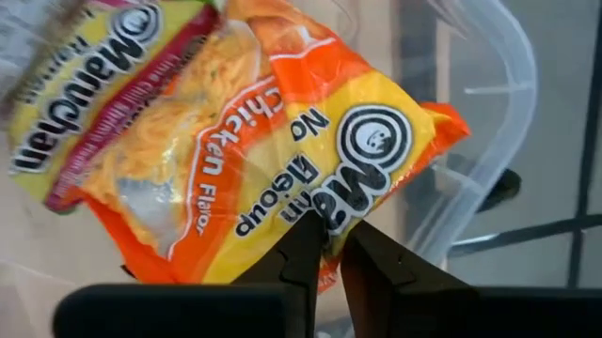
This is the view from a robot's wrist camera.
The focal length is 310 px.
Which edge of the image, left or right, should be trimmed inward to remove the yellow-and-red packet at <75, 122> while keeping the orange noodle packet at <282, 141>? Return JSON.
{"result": "left"}
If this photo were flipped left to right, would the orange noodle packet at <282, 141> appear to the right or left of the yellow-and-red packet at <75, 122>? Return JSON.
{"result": "left"}
